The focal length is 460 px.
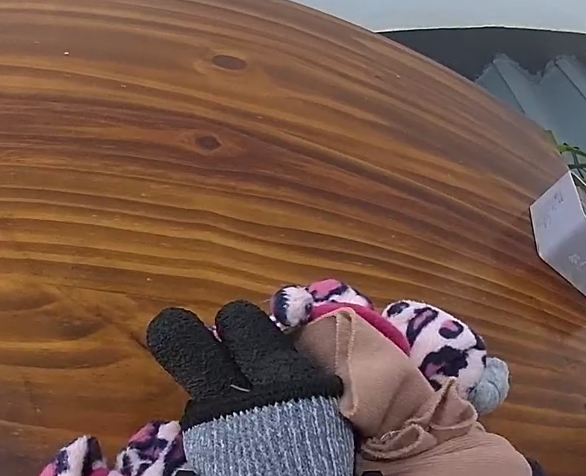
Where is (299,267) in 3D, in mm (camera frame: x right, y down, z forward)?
(3, 15, 233)

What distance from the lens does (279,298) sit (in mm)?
133

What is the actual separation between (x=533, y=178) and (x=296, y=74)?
0.284 metres

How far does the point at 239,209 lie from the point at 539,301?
23.5 cm

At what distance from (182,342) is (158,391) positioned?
5.9 centimetres

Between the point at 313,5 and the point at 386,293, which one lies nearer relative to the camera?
the point at 386,293

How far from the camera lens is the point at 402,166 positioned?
13.46 inches

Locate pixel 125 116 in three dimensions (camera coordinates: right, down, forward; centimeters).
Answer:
(-9.8, -7.8, 25.9)

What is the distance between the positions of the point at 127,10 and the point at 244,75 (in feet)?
0.437

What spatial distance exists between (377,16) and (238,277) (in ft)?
5.487

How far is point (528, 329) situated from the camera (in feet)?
0.945

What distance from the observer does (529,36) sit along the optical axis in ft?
5.117

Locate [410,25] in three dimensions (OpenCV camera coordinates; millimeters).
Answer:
(438, -845, 1610)

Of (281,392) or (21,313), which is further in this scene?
(21,313)

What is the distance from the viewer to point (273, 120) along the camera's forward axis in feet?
1.019

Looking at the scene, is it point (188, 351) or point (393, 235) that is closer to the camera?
point (188, 351)

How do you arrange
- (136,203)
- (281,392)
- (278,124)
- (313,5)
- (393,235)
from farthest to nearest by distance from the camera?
(313,5), (278,124), (393,235), (136,203), (281,392)

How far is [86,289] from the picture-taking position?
18.0 centimetres

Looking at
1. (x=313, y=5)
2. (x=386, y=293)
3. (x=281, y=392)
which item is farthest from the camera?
(x=313, y=5)

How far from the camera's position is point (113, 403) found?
0.154 meters

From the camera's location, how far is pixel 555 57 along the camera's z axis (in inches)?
63.00

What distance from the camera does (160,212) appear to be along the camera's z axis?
8.72 inches

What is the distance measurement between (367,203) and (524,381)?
15.0 centimetres
